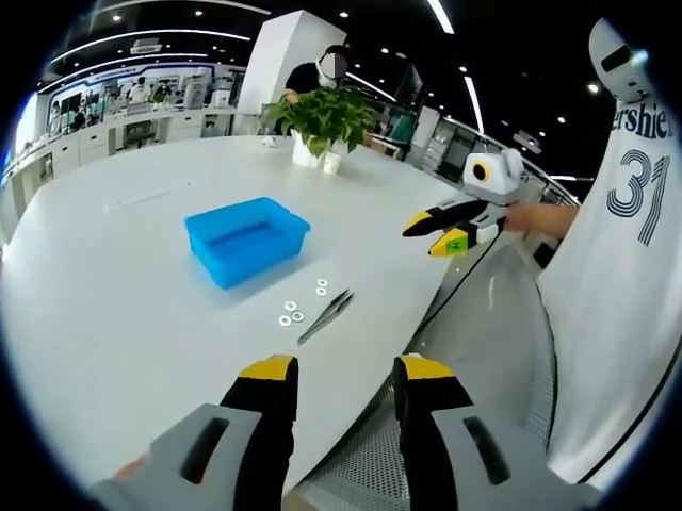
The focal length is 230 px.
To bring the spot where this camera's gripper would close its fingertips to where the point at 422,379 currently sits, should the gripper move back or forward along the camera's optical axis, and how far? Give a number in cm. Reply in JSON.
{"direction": "back", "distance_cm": 2.7}

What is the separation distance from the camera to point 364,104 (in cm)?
66.0

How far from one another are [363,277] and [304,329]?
0.149 meters

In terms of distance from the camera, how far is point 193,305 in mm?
227

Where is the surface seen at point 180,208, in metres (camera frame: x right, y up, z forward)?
(-0.339, 0.101, 0.367)

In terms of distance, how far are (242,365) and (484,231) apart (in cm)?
31.4

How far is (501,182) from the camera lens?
0.225 meters

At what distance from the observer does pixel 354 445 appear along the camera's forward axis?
0.559 ft

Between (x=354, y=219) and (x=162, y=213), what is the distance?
437mm

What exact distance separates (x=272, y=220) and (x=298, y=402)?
31.0cm

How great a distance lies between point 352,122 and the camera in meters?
0.646

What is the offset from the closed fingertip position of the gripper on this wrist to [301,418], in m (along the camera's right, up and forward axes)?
(-0.045, -0.096, 0.055)

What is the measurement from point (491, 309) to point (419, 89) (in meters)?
2.088

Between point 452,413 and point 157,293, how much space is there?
1.058 feet

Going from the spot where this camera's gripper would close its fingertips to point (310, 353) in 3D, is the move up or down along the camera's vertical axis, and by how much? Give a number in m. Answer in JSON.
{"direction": "down", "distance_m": 0.051}

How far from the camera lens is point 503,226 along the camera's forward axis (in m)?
0.253

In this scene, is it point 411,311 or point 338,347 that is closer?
point 338,347

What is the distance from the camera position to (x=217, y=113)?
2006mm

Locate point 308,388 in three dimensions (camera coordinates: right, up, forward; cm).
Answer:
(-3.7, -13.4, 20.1)

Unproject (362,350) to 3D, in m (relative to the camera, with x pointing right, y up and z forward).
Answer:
(0.022, -0.115, 0.258)

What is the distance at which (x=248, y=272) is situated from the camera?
0.288 meters

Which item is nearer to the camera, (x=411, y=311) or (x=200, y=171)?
(x=411, y=311)

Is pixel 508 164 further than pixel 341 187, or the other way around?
pixel 341 187

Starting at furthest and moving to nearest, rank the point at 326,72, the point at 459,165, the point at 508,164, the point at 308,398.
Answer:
1. the point at 459,165
2. the point at 326,72
3. the point at 508,164
4. the point at 308,398

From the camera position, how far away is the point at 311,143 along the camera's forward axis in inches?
26.64

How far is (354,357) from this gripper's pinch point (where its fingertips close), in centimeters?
14.5

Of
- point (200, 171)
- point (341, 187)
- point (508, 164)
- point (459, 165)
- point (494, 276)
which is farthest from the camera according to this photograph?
point (459, 165)
